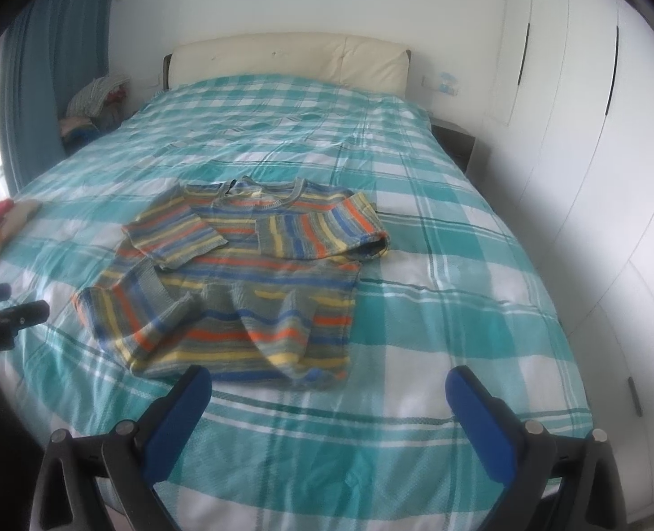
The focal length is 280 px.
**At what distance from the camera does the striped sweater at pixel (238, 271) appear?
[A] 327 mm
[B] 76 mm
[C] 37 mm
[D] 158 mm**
[A] 327 mm

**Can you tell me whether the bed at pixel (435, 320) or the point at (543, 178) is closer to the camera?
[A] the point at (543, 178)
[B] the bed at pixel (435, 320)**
[B] the bed at pixel (435, 320)

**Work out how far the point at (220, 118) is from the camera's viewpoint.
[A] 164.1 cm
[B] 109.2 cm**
[B] 109.2 cm

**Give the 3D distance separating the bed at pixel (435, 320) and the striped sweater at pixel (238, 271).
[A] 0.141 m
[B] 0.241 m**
[B] 0.241 m

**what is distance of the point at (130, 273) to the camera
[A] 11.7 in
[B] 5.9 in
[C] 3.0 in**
[A] 11.7 in

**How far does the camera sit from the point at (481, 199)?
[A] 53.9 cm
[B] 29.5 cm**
[A] 53.9 cm

